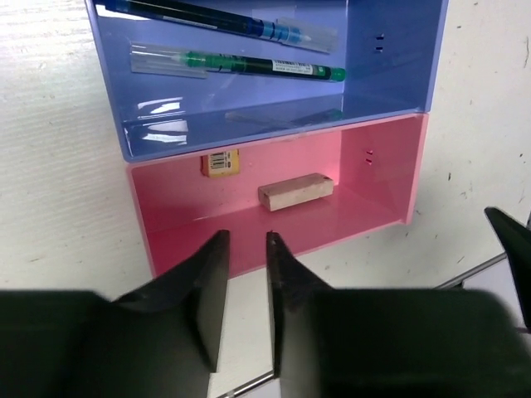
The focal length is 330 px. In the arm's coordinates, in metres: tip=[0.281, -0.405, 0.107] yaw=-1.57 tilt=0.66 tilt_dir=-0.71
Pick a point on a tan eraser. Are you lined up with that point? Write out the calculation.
Tan eraser: pixel (220, 162)
Spot straight below the gripper: (194, 182)
Offset right in the image: about 0.014 m
Offset up in the image: about 0.015 m
Image right, in the arm's axes = (cos(yaw), sin(yaw)) = (cos(-1.57), sin(-1.57)) = (0.001, -1.000)
Image up, in the arm's axes = (-sin(yaw), cos(yaw)) = (1.000, 0.001)
Move = offset right * image right + offset up * image up = 0.014 * (0.001, -1.000) + 0.015 * (1.000, 0.001) = (0.015, -0.014) m
Target = tip + move = (0.281, -0.405) + (0.015, -0.014) = (0.296, -0.419) m
Length of the move = sqrt(0.015^2 + (-0.014)^2) = 0.021 m
Lined up (within 0.02 m)? 0.021 >= 0.02, so no
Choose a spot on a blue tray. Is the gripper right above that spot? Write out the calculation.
Blue tray: pixel (390, 66)
Spot straight below the gripper: (194, 182)
Offset right in the image: about 0.115 m
Offset up in the image: about 0.072 m
Image right, in the arm's axes = (cos(yaw), sin(yaw)) = (cos(-1.57), sin(-1.57)) = (0.001, -1.000)
Image up, in the arm's axes = (-sin(yaw), cos(yaw)) = (1.000, 0.001)
Move = offset right * image right + offset up * image up = 0.115 * (0.001, -1.000) + 0.072 * (1.000, 0.001) = (0.072, -0.115) m
Target = tip + move = (0.281, -0.405) + (0.072, -0.115) = (0.353, -0.520) m
Length of the move = sqrt(0.072^2 + (-0.115)^2) = 0.136 m
Lined up (within 0.02 m)? 0.136 >= 0.02, so no
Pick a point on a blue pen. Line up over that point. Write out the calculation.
Blue pen: pixel (232, 21)
Spot straight below the gripper: (194, 182)
Offset right in the image: about 0.026 m
Offset up in the image: about 0.097 m
Image right, in the arm's axes = (cos(yaw), sin(yaw)) = (cos(-1.57), sin(-1.57)) = (0.001, -1.000)
Image up, in the arm's axes = (-sin(yaw), cos(yaw)) = (1.000, 0.001)
Move = offset right * image right + offset up * image up = 0.026 * (0.001, -1.000) + 0.097 * (1.000, 0.001) = (0.097, -0.026) m
Target = tip + move = (0.281, -0.405) + (0.097, -0.026) = (0.378, -0.431) m
Length of the move = sqrt(0.097^2 + (-0.026)^2) = 0.100 m
Lined up before moving (within 0.02 m)? 0.100 >= 0.02, so no
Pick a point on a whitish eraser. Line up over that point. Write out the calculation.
Whitish eraser: pixel (295, 191)
Spot straight below the gripper: (194, 182)
Offset right in the image: about 0.067 m
Offset up in the image: about -0.011 m
Image right, in the arm's axes = (cos(yaw), sin(yaw)) = (cos(-1.57), sin(-1.57)) = (0.001, -1.000)
Image up, in the arm's axes = (-sin(yaw), cos(yaw)) = (1.000, 0.001)
Move = offset right * image right + offset up * image up = 0.067 * (0.001, -1.000) + (-0.011) * (1.000, 0.001) = (-0.011, -0.067) m
Target = tip + move = (0.281, -0.405) + (-0.011, -0.067) = (0.270, -0.472) m
Length of the move = sqrt((-0.011)^2 + (-0.067)^2) = 0.068 m
Lined up before moving (within 0.02 m)? 0.068 >= 0.02, so no
